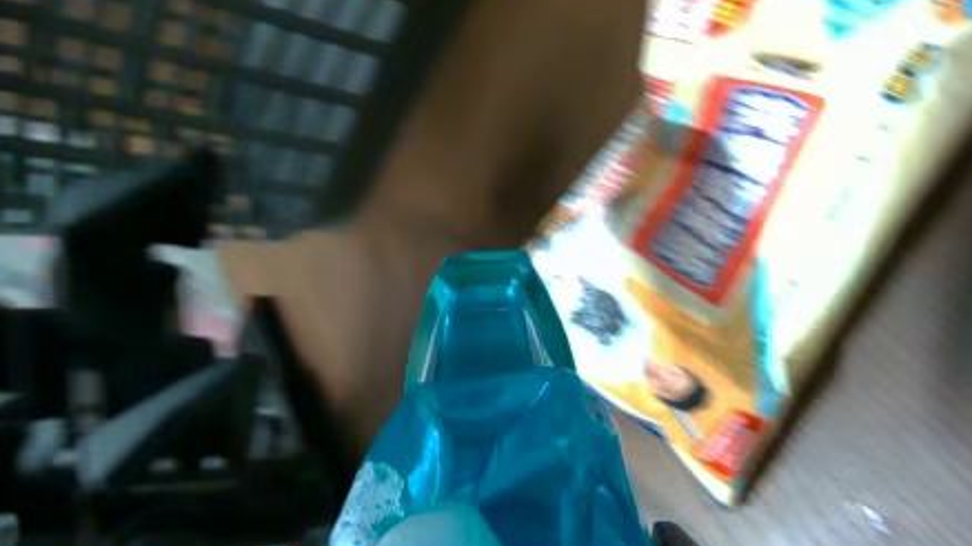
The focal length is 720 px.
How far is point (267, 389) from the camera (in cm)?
56.9
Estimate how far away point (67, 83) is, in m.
0.357
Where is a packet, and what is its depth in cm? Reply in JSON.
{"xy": [837, 47], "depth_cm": 22.8}
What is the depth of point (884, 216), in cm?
22.8
